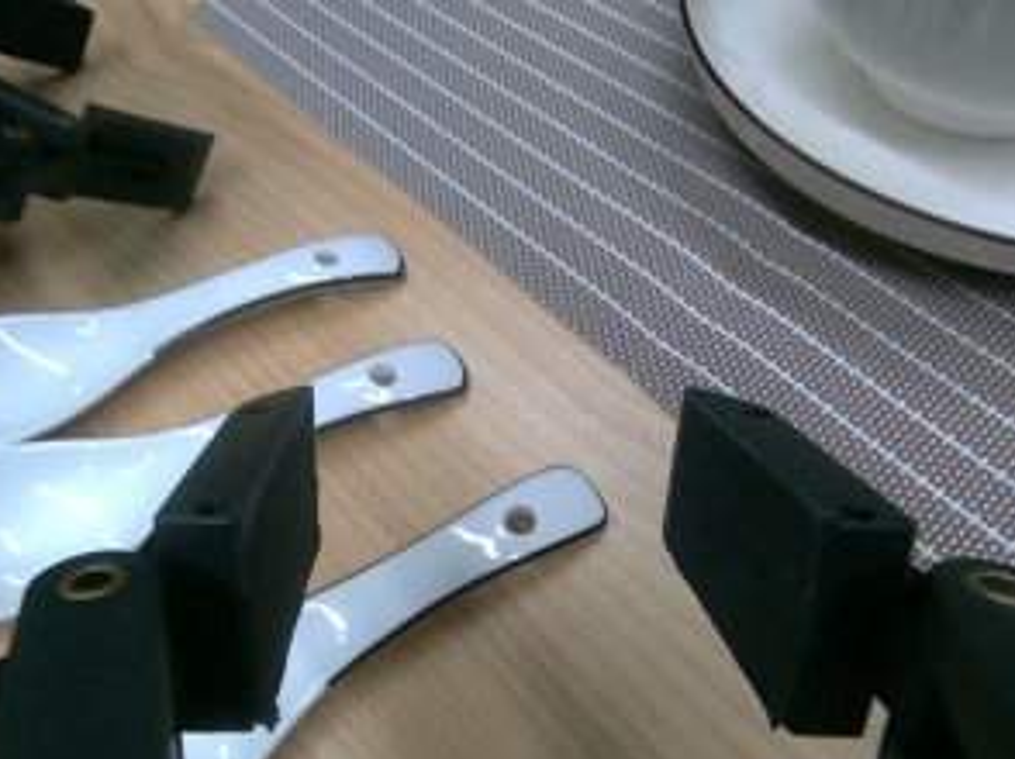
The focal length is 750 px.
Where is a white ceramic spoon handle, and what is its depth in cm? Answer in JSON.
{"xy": [326, 263], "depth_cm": 20.3}
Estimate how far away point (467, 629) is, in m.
0.158
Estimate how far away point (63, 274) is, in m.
0.222
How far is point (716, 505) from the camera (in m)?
0.090
